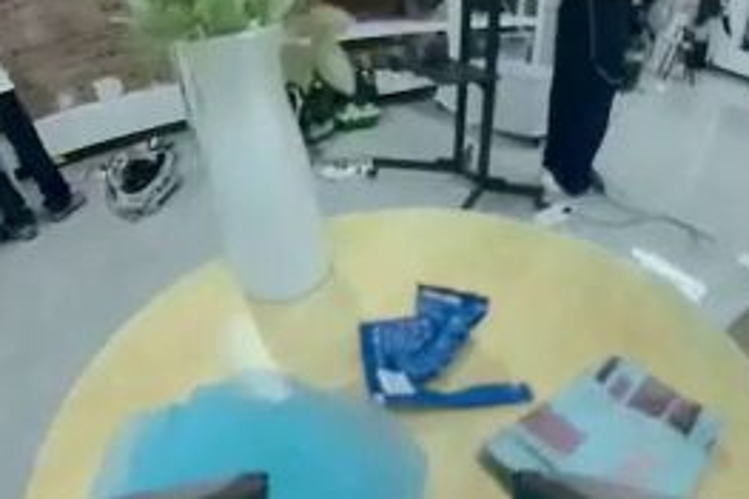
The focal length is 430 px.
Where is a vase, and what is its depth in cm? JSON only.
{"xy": [254, 161], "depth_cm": 31.9}
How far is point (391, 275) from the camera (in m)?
0.432
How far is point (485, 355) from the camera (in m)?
0.345
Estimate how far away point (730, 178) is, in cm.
218.7
